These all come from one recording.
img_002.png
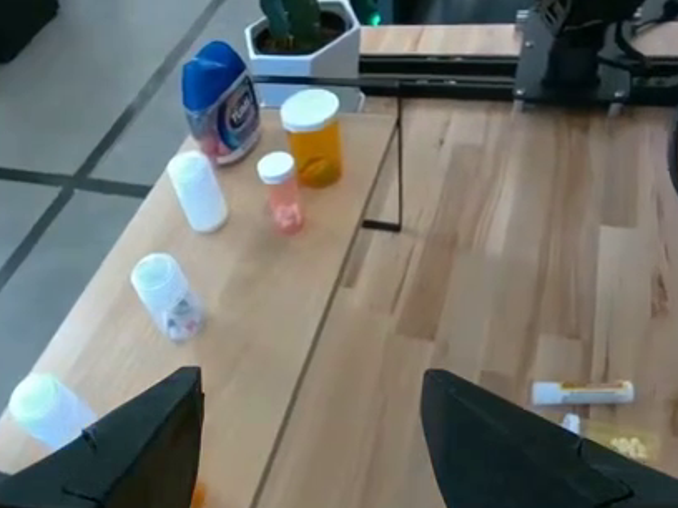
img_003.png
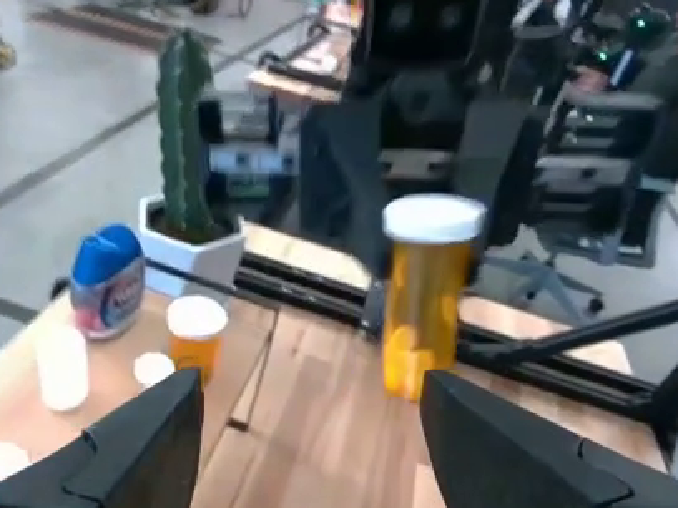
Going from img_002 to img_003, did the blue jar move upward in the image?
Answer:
No.
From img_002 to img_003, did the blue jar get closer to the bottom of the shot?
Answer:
Yes.
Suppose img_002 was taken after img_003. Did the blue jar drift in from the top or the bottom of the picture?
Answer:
The bottom.
